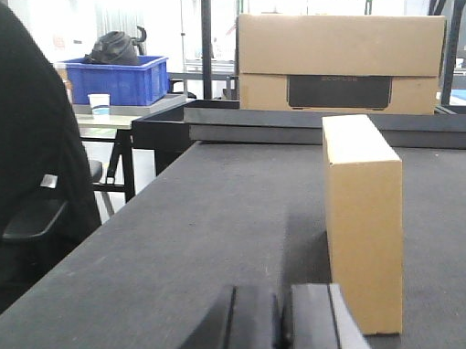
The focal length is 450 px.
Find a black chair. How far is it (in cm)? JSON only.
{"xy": [27, 188], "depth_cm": 104.5}
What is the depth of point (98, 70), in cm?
182.2
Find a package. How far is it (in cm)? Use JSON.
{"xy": [362, 215], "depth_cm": 34.7}
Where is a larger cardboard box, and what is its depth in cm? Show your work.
Position in the image: (341, 65)
Endpoints: (237, 62), (440, 65)
Span in the image = √((440 − 237)² + (65 − 62)²) = 203 px
Actual span ≈ 47.3 cm
Distance = focal length × actual span / span in the image = 450 × 47.3 / 203 = 104.9 cm
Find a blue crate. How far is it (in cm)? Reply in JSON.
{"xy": [117, 78], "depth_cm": 182.8}
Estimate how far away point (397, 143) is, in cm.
107.6
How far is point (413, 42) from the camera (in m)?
1.038
